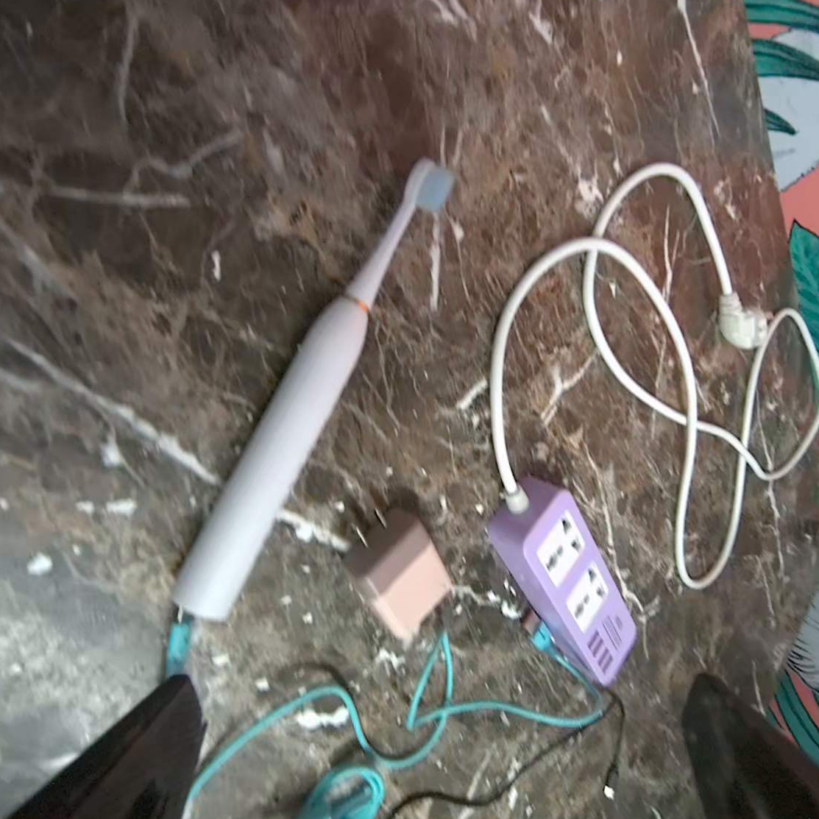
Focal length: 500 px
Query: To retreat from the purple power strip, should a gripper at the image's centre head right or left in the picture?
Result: left
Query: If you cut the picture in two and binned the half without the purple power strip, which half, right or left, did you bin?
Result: left
